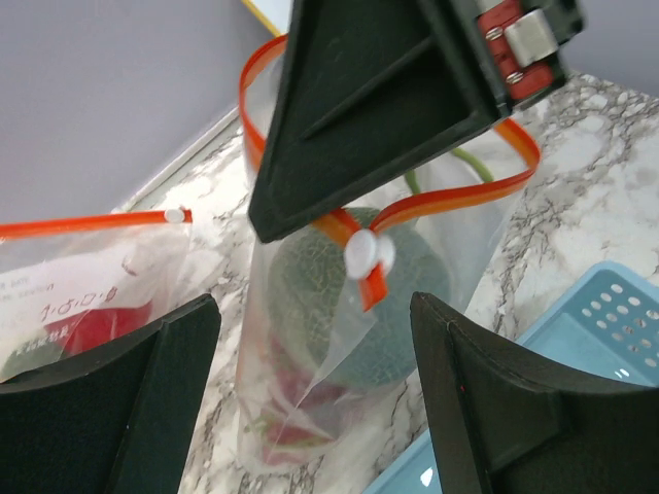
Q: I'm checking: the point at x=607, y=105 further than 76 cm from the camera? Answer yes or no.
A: no
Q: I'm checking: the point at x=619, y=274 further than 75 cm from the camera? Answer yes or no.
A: no
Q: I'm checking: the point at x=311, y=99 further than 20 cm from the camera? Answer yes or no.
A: no
